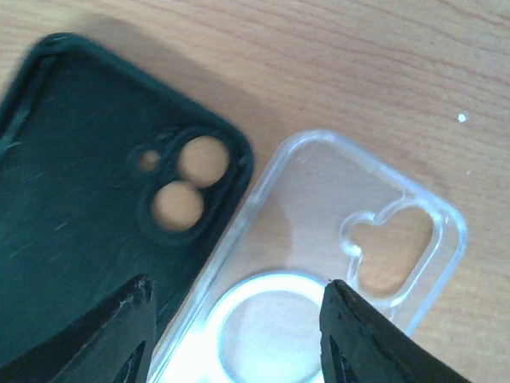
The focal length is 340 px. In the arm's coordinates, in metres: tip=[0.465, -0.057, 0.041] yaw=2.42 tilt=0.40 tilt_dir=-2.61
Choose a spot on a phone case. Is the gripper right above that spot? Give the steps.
Phone case: pixel (60, 228)
Spot straight below the gripper: (232, 259)
Offset right in the image ≈ -0.056 m
Offset up in the image ≈ 0.016 m
Image right, in the arm's axes = (cos(yaw), sin(yaw)) = (cos(2.42), sin(2.42)) = (-0.751, 0.661)
Image up, in the arm's axes = (-sin(yaw), cos(yaw)) = (-0.661, -0.751)
Move = offset right × image right + offset up × image up = -0.056 × (-0.751, 0.661) + 0.016 × (-0.661, -0.751) = (0.031, -0.049) m
New position = tip + move = (0.465, -0.057) + (0.031, -0.049) = (0.496, -0.106) m
Length of the move = √(0.031² + (-0.049)²) = 0.058 m
Lined up (within 0.02 m)? 0.058 ≥ 0.02, so no
